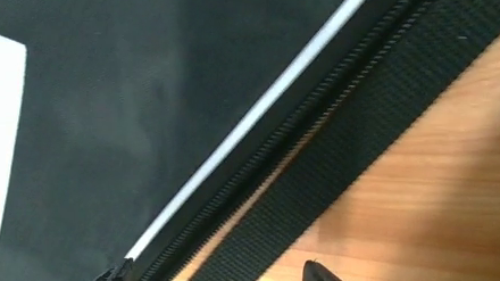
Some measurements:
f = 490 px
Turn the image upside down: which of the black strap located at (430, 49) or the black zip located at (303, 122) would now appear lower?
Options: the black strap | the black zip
the black strap
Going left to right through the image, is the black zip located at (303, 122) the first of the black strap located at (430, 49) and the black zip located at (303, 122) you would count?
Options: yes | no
yes
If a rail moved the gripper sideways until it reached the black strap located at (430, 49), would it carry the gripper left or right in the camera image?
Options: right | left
right
